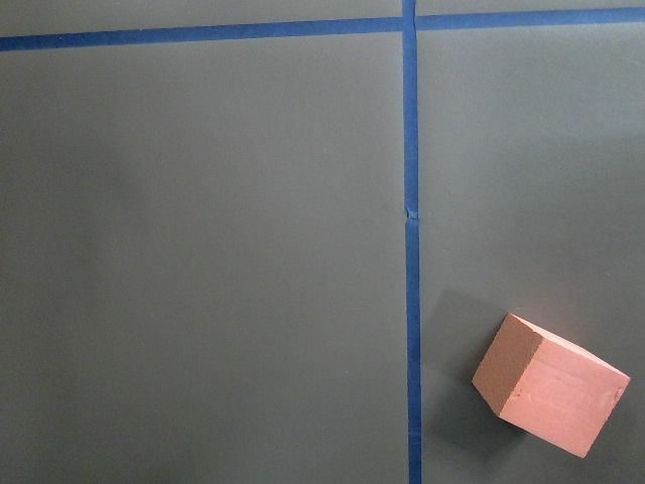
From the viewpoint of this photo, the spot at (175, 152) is 34 cm away.
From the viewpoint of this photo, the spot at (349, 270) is 34 cm away.
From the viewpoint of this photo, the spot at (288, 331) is 35 cm away.
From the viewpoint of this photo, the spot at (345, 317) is 35 cm away.
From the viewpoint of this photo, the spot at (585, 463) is 35 cm away.
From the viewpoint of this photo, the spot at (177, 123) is 34 cm away.
